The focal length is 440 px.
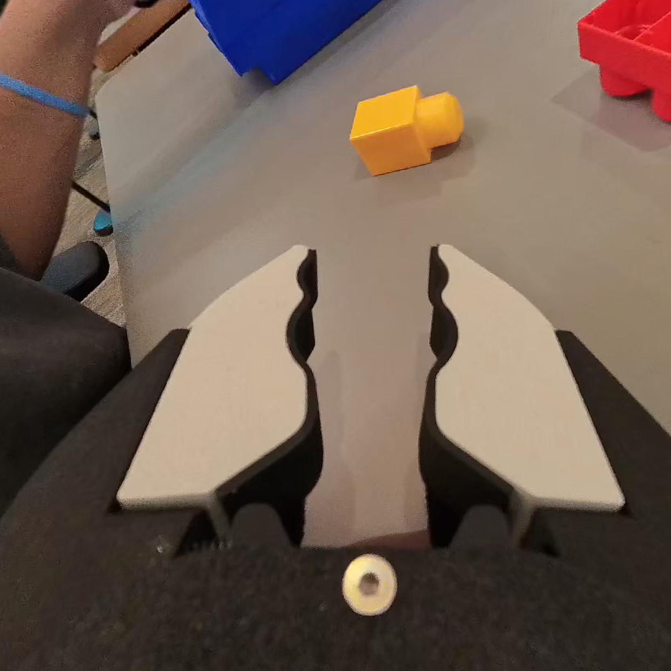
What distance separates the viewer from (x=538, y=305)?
0.581 ft

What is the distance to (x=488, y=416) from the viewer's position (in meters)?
0.074

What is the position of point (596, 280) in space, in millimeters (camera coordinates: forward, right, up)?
(168, 108, 23)

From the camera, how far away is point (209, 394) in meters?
0.082

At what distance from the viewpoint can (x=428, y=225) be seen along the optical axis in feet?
0.732

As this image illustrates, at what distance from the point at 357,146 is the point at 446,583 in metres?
0.232

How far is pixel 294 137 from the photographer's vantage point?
1.054ft

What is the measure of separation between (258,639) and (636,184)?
0.211 meters

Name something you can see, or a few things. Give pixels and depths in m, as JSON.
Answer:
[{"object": "tabletop", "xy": [643, 297], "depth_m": 0.156}]

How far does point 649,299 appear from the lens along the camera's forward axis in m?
0.155

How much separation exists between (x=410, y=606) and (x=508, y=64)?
28.9 cm

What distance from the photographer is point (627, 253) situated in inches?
6.49

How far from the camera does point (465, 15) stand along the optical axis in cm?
27.8

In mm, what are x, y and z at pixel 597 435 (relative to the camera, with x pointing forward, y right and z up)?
(69, 43, -16)

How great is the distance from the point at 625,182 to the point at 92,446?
213mm
